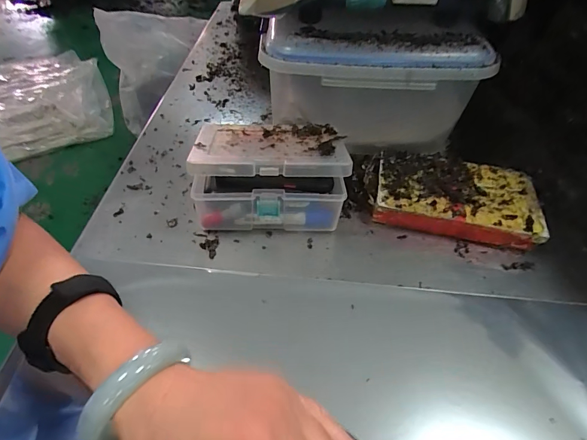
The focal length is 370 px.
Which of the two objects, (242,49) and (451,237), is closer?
(451,237)

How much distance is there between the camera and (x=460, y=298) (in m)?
0.409

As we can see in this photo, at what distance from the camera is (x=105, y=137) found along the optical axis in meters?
1.722

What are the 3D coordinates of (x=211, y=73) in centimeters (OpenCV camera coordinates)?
(-17.7, -31.5, 78.9)

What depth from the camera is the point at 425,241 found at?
0.466m

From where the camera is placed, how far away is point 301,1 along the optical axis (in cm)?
47.9

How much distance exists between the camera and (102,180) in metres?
1.564

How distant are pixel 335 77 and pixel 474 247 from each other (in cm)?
26.7

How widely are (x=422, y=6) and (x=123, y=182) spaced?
0.462m

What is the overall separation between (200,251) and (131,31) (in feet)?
3.790

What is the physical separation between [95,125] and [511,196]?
1.791 meters

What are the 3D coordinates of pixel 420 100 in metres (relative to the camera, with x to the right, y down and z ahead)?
(0.161, -0.152, 0.486)

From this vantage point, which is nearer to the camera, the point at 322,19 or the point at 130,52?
the point at 322,19

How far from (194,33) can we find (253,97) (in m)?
0.663

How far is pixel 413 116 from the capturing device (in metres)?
0.512

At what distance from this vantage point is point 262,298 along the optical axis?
0.403 metres

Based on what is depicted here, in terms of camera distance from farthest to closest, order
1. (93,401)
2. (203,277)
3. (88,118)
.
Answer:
(88,118), (203,277), (93,401)

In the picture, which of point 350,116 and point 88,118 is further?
point 88,118

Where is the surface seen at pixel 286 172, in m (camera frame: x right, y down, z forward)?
(-0.008, -0.052, 0.403)

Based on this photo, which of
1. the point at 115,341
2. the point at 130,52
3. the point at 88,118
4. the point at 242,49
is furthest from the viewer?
the point at 88,118

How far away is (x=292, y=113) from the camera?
1.815ft

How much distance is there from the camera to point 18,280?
0.848 feet

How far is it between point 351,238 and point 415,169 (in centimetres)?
13.1
